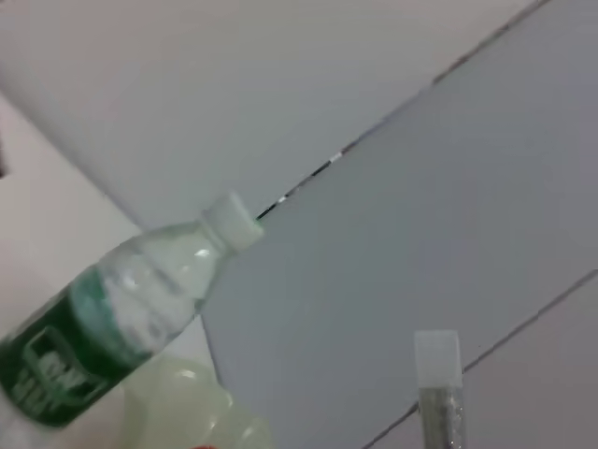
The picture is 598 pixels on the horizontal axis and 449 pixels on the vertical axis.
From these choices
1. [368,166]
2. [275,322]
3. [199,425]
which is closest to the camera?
[199,425]

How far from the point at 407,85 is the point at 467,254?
1.020 feet

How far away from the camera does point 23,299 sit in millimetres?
415

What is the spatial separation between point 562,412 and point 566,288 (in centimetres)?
10.8

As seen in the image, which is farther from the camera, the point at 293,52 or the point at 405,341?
the point at 293,52

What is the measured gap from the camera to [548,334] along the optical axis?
18.17 inches

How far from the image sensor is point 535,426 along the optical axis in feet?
1.38

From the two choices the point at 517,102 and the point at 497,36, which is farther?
the point at 497,36

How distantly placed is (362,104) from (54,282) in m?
0.47

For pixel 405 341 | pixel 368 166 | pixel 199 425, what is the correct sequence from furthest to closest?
pixel 368 166 > pixel 405 341 > pixel 199 425

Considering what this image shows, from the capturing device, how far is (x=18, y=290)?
417 millimetres

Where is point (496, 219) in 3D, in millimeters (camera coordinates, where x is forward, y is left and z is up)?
(568, -191, 7)

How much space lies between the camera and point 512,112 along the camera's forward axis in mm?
659

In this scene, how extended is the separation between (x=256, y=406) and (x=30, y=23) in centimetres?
49.0

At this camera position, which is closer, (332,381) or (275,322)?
(332,381)

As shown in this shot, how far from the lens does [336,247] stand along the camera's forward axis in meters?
0.68

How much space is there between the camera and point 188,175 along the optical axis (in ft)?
2.48

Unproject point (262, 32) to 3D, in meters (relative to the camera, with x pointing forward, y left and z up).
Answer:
(0.701, 0.053, 0.239)

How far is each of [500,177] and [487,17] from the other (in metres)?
0.28

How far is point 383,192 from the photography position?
693 mm

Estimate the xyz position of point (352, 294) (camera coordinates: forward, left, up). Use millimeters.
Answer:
(611, -51, -73)

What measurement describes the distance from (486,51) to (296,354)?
478 mm

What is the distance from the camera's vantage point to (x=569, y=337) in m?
0.45
